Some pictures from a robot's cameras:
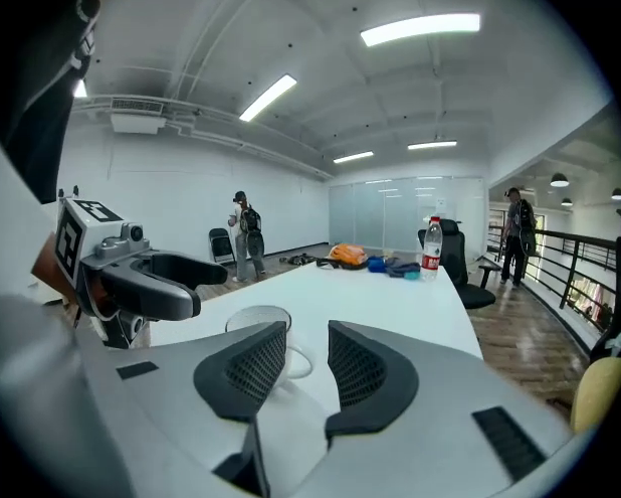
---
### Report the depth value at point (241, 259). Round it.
The camera's distance to point (241, 259) comes out to 2.5 m.

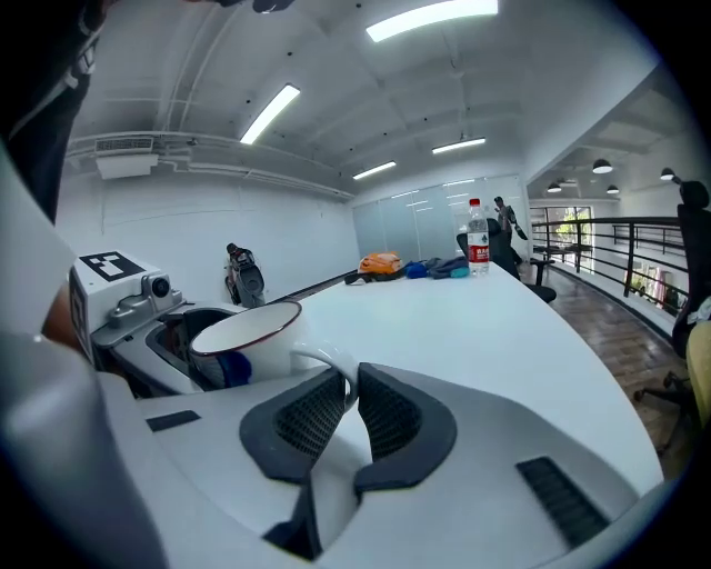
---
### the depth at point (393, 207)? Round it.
Point (393, 207) has a depth from the camera of 5.0 m.

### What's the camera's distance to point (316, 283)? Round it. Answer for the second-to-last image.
Point (316, 283) sits 0.5 m from the camera.

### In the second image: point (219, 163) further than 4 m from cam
no

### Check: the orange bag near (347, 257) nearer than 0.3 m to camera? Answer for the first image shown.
no

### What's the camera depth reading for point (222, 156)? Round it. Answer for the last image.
The z-distance from the camera to point (222, 156) is 2.2 m.

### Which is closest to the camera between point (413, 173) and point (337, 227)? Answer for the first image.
Between point (413, 173) and point (337, 227), the one closer to the camera is point (413, 173).

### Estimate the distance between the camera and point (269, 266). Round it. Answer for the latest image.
By my estimate, point (269, 266) is 3.6 m from the camera.

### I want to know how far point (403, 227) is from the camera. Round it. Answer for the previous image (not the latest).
Point (403, 227) appears at a camera distance of 4.4 m.

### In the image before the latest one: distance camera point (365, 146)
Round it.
The depth of point (365, 146) is 4.5 m.

